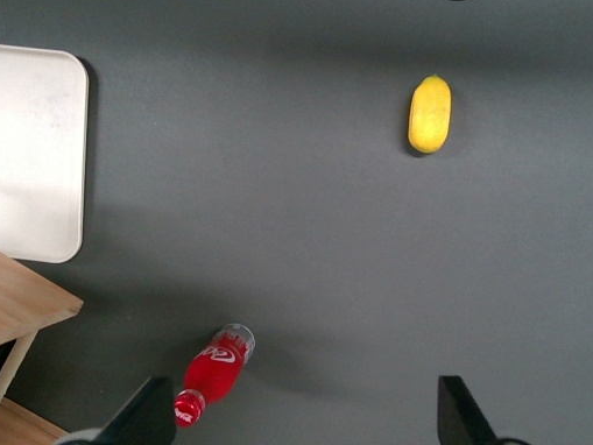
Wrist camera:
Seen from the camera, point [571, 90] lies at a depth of 0.530 m.
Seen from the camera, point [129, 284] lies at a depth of 0.612 m.
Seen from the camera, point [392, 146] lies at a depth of 0.558 m.
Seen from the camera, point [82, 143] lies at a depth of 0.598 m.
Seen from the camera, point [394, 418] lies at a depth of 0.593 m.
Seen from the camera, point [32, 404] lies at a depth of 0.644 m.
